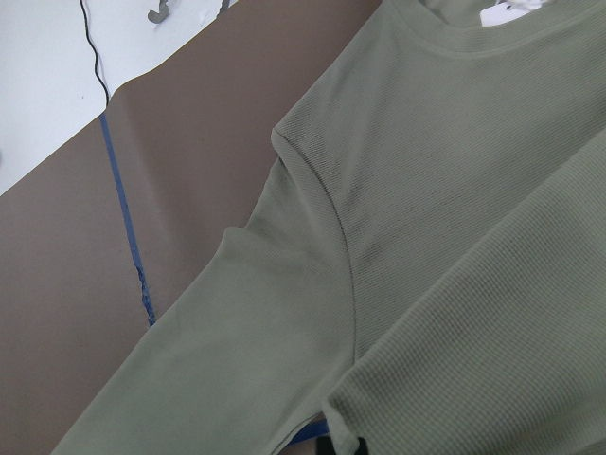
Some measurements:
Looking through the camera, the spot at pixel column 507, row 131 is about 31 centimetres away.
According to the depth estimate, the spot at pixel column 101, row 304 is 47 centimetres from the camera.
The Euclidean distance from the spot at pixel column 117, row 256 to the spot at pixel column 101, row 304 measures 6 centimetres.
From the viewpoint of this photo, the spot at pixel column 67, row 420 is 47 centimetres away.
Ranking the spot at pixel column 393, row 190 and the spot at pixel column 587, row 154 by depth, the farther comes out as the spot at pixel column 393, row 190.
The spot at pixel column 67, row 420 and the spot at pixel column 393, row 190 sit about 42 centimetres from each other.
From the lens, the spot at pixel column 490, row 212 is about 31 centimetres away.
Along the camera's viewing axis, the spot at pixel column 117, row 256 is 47 centimetres out.
